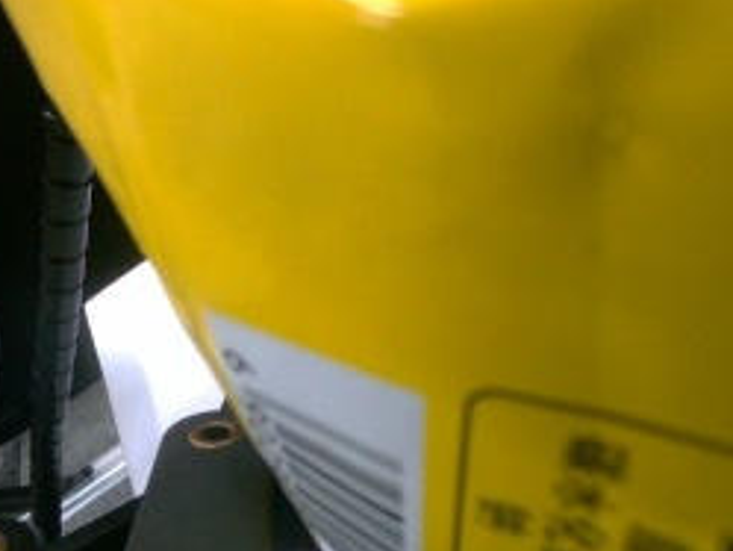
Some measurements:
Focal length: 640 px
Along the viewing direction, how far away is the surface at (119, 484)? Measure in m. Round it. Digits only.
1.18
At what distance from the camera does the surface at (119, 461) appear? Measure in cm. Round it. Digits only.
121
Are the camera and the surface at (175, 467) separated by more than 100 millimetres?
no
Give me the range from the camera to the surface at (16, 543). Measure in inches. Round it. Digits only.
3
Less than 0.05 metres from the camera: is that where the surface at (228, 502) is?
no
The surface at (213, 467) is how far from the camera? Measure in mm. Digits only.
85
